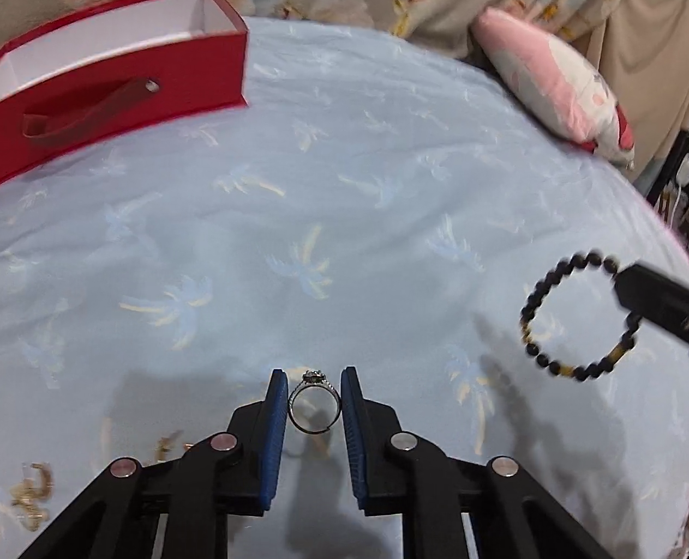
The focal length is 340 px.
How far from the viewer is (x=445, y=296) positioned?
7.83 inches

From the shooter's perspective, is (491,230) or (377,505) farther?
(491,230)

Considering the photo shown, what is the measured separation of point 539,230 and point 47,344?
1.242 feet

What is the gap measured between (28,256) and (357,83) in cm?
42.4

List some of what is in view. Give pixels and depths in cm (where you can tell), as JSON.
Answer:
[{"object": "open red box", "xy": [106, 96], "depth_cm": 21.9}, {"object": "pale blue palm-print sheet", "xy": [313, 210], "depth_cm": 22.5}, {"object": "silver ring", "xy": [314, 407]}, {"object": "bracelet", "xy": [577, 316]}]

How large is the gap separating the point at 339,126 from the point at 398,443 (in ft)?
1.010

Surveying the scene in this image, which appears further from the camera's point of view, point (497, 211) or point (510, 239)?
point (497, 211)

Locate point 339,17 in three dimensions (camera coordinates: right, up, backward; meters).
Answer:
(0.004, 0.481, -0.479)

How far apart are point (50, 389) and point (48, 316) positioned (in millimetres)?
47

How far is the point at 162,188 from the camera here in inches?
8.51

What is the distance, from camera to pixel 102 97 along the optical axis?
217 mm

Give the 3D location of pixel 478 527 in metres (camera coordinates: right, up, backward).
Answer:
(0.031, -0.053, -0.054)

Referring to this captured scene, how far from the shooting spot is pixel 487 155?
1.137 feet

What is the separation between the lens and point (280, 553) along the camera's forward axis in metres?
0.100

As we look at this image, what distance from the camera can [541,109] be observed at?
46.4 cm

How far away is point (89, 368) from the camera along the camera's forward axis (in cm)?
12.8

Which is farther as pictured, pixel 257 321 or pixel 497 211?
pixel 497 211

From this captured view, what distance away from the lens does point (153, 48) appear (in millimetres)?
208
